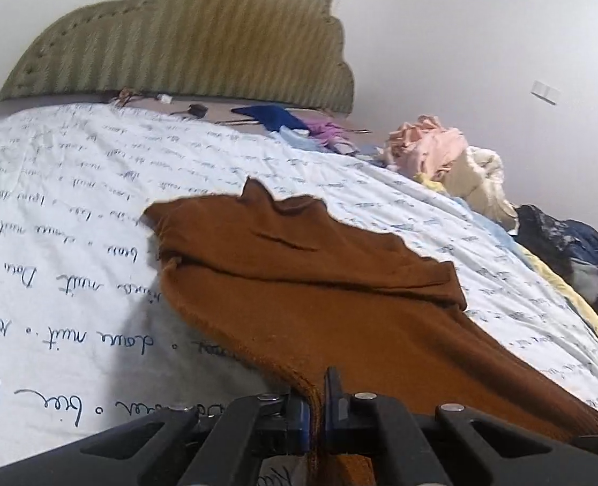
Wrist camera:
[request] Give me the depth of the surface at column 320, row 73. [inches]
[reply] Approx. 84.6 inches
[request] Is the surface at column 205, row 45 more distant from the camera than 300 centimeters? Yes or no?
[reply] No
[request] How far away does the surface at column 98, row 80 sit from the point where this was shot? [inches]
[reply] Approx. 45.1 inches
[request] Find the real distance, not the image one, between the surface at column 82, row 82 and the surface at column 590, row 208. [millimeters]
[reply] Approx. 2646 millimeters
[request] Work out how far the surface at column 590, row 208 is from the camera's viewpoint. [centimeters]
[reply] Approx. 198.7 centimeters
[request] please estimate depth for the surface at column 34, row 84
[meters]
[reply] Approx. 0.961 meters
